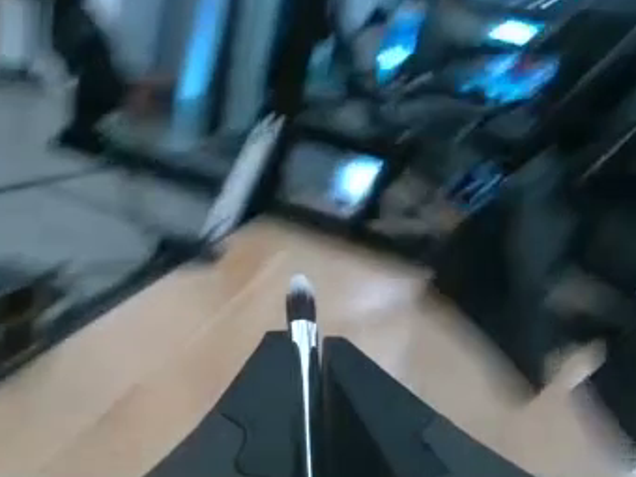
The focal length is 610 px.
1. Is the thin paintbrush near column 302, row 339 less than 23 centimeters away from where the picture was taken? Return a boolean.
true
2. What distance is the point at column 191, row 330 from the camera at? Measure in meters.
Somewhere near 0.403 meters.
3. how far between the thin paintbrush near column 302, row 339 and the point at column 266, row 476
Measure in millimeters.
Around 45 millimeters.
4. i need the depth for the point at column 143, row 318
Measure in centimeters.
Estimated at 39.8 centimeters.
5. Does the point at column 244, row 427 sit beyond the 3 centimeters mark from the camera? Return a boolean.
true
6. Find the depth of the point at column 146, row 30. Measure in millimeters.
Somewhere near 5293 millimeters.
